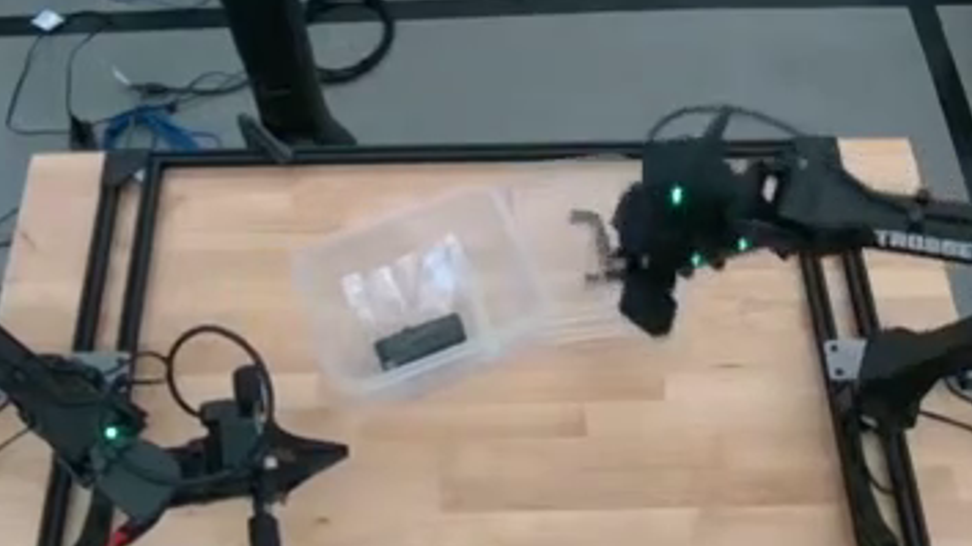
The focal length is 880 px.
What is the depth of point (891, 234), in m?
0.726
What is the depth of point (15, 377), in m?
0.754
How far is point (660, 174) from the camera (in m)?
0.806
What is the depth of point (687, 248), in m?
0.863
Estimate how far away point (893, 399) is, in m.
0.914
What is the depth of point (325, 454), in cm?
85.8
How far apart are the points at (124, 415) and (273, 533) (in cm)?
17.6
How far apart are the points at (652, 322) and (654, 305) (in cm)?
1.7
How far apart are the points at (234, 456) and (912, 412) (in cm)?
71.0
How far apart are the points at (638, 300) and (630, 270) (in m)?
0.053
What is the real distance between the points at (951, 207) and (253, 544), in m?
0.657
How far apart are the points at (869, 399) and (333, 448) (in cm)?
56.5
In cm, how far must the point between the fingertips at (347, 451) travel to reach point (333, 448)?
1.5
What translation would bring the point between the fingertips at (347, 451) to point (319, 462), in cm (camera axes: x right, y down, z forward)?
-2.4, 0.7, -1.9
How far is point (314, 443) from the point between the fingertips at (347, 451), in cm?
3.4
